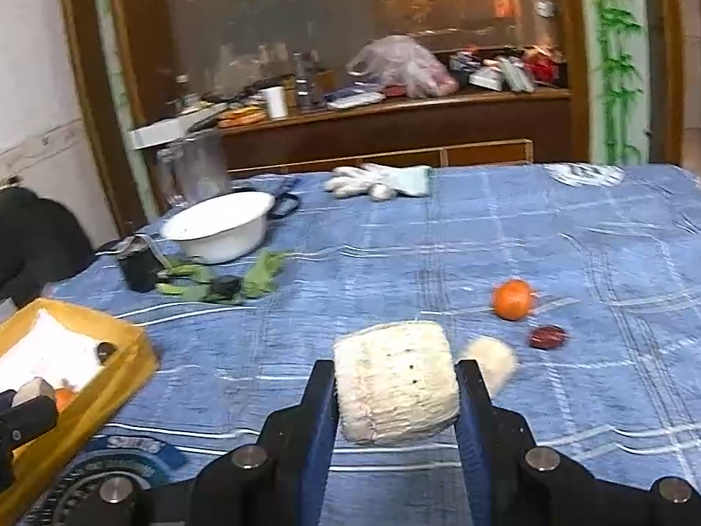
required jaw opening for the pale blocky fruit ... 3.0 centimetres
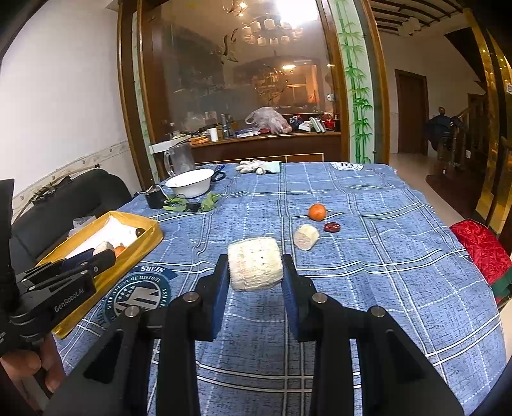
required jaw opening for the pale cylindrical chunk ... 2.9 centimetres
